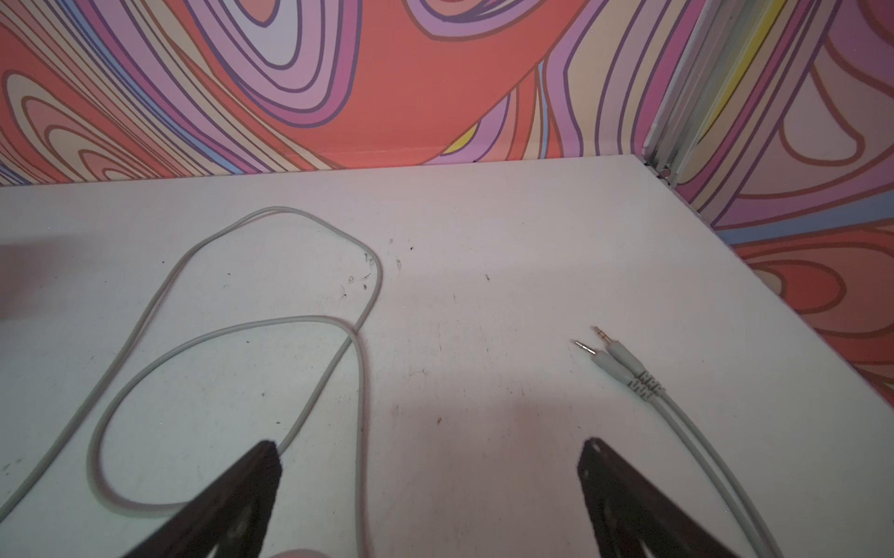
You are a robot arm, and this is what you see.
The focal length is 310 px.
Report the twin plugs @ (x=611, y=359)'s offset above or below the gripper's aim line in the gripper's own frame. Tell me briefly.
Move 4.2 cm down.
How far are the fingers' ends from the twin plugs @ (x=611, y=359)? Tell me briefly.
About 15.0 cm straight-line.
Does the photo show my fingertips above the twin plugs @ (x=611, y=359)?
No.
